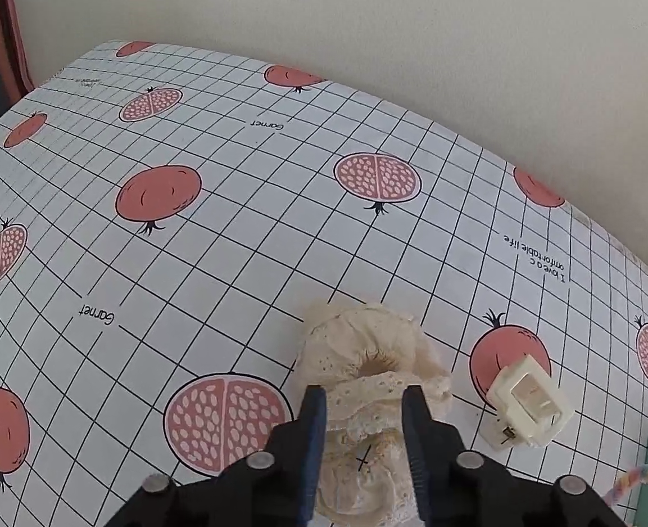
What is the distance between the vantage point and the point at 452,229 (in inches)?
9.33

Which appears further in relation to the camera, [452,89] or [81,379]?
[452,89]

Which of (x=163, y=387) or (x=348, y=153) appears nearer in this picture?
(x=163, y=387)

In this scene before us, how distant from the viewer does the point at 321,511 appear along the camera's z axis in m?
0.128

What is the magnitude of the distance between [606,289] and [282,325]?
0.906 feet

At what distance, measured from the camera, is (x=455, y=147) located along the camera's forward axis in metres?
0.291

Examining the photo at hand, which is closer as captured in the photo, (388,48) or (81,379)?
(81,379)

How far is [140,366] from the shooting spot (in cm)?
16.8

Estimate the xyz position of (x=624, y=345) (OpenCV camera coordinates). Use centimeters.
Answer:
(25.3, 6.2, 20.4)

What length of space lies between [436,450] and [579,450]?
170 mm

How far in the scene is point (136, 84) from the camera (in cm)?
32.4

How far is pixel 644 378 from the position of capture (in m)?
0.190

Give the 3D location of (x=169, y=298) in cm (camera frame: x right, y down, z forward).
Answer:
(-9.3, 1.8, 19.1)

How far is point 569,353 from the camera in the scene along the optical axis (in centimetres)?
19.3

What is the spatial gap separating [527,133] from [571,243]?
0.130 metres

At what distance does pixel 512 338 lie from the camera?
19.5 centimetres

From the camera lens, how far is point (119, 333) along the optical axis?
17.6 cm

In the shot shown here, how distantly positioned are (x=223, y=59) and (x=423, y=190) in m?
0.286

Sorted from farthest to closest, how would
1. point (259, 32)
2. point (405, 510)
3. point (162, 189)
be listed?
point (259, 32)
point (162, 189)
point (405, 510)

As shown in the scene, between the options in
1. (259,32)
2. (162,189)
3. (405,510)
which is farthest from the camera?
(259,32)

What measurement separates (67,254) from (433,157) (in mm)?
303

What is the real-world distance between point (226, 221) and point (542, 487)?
220mm

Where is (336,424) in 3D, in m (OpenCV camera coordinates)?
(0.004, 0.066, 0.131)
